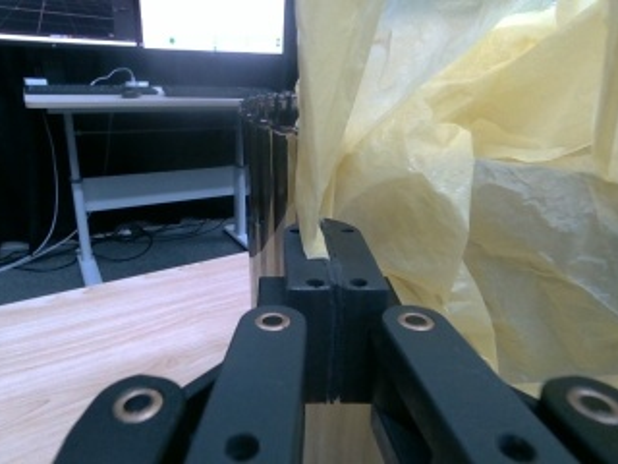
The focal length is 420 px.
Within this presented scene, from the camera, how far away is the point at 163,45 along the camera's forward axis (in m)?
1.620

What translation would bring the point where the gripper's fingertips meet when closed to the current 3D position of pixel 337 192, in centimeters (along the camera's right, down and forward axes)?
(0.7, -1.9, 2.0)

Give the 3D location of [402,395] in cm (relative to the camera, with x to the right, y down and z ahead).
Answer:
(1.5, 2.6, 6.7)

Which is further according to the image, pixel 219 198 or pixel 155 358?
pixel 219 198

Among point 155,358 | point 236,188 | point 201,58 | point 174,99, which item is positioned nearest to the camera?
point 155,358

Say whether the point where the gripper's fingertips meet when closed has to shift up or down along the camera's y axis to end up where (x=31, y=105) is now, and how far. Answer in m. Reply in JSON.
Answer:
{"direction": "up", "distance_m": 0.383}

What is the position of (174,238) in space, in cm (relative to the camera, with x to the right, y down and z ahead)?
(-67.2, 3.4, 204.3)

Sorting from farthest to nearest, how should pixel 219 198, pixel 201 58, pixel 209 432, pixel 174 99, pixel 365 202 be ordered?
1. pixel 219 198
2. pixel 201 58
3. pixel 174 99
4. pixel 365 202
5. pixel 209 432

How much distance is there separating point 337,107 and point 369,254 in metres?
0.037

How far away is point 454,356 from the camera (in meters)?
0.066

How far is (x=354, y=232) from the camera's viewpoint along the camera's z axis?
11.2 cm

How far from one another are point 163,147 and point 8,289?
854 millimetres

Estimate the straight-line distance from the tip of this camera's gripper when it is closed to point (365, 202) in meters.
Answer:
0.028

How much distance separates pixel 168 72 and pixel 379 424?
6.332ft

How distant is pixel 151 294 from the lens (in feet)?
1.587

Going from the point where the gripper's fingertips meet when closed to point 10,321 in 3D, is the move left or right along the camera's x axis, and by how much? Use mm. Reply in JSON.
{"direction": "left", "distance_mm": 312}

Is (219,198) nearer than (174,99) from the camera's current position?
No

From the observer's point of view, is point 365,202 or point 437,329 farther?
point 365,202

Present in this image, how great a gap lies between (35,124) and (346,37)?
1.904 m

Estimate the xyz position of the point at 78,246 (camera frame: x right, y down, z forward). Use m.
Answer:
(-1.046, 0.066, 1.811)

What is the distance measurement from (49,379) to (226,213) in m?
1.947

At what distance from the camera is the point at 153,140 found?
1.839 m

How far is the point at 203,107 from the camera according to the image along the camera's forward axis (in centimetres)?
146.9

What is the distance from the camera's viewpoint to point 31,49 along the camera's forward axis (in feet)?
4.815

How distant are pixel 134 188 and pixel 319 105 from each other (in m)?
1.843

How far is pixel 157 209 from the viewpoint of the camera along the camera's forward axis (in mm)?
2099

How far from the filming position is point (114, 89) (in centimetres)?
142.5
